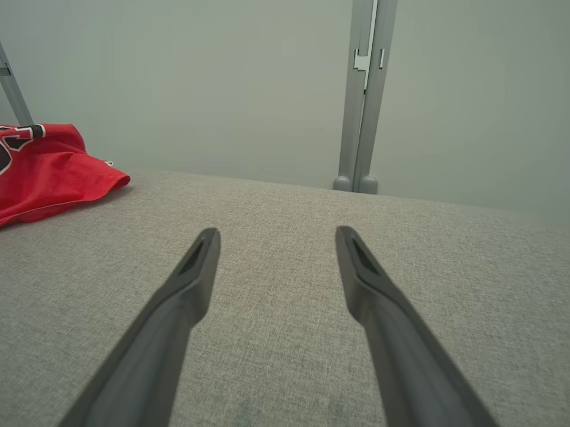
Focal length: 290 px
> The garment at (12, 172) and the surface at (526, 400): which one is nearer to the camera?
surface at (526, 400)
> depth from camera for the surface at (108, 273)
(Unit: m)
0.219
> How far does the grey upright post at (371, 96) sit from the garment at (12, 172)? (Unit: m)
0.532
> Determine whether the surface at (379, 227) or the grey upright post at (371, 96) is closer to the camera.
surface at (379, 227)
